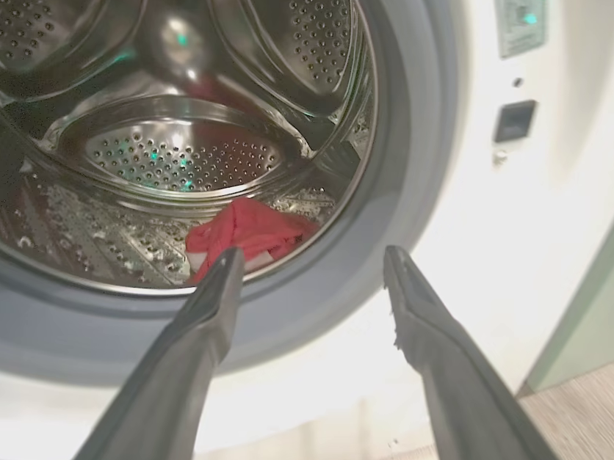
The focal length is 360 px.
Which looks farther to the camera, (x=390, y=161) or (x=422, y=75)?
(x=390, y=161)

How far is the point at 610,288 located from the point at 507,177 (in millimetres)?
189

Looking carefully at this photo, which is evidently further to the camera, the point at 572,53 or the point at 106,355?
the point at 106,355

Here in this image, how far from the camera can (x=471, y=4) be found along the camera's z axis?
14.3 cm

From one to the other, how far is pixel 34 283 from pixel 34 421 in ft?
0.327

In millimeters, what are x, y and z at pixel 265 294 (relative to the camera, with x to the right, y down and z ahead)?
(-34, 53, 302)

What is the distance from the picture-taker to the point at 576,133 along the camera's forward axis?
7.22 inches

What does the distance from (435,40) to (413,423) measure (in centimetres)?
36.5

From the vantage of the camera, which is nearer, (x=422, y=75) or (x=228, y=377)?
(x=422, y=75)

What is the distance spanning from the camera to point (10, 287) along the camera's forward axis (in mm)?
263

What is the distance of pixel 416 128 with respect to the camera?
0.573 feet

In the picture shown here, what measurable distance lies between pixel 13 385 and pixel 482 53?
1.108 feet

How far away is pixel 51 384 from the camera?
24.8 centimetres

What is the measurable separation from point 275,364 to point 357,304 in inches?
3.40

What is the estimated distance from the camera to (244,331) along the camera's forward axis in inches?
11.45

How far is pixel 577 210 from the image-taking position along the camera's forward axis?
0.213 meters

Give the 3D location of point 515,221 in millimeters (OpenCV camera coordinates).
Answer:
(134, -5, 226)

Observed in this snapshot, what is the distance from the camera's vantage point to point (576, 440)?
19.75 inches

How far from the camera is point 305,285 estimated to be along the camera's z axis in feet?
0.939

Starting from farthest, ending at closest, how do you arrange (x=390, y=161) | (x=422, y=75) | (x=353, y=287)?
(x=353, y=287) → (x=390, y=161) → (x=422, y=75)

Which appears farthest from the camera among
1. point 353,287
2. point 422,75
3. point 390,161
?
point 353,287

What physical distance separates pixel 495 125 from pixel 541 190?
0.197 feet

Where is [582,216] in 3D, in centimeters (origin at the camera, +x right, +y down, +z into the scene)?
(17.4, -0.9, 21.7)
